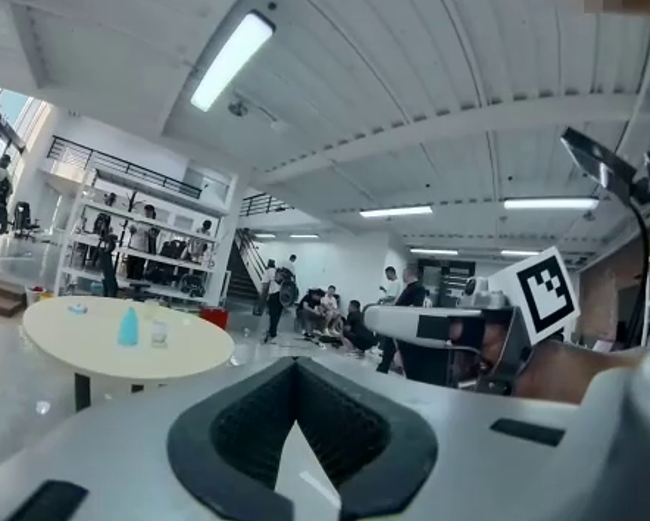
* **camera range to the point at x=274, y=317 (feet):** 10.9
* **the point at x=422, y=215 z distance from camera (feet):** 13.0
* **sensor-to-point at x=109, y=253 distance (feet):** 4.9
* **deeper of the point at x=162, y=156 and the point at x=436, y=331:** point at x=162, y=156
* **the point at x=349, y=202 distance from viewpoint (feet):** 13.6
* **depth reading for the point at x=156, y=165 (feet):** 18.0
